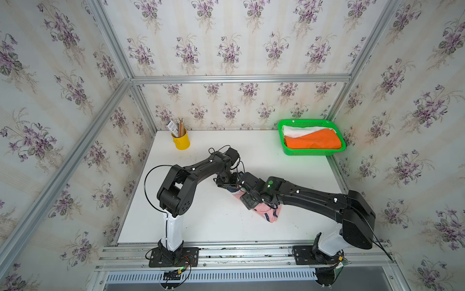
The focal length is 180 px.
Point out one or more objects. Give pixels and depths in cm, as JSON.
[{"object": "white shorts", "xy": [294, 132], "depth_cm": 112.4}, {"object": "yellow pencil cup", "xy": [182, 143], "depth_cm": 106.2}, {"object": "green plastic basket", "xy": [290, 151], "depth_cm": 103.8}]
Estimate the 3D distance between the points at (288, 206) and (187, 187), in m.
0.31
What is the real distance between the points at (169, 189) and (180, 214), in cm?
7.7
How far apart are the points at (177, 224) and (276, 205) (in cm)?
32.7
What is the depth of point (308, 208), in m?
0.50
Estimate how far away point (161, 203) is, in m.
0.54
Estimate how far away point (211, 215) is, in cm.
93.5
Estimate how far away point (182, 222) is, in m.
0.60
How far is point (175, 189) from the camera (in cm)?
54.2
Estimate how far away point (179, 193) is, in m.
0.51
